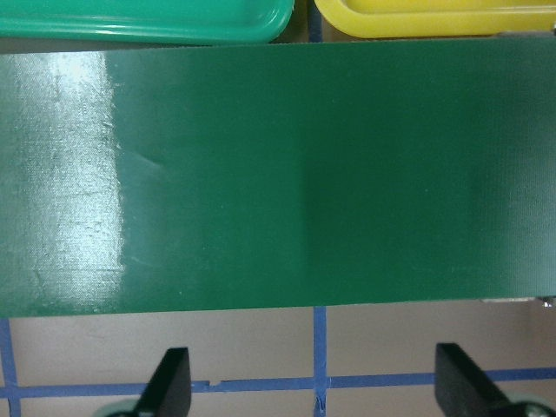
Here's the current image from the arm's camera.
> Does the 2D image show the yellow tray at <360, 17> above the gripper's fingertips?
Yes.
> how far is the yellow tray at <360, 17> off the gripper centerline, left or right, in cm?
Roughly 3.9 cm to the right.
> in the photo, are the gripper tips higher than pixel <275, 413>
Yes.
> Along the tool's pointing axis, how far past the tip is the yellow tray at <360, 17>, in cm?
The yellow tray at <360, 17> is 11.5 cm ahead.
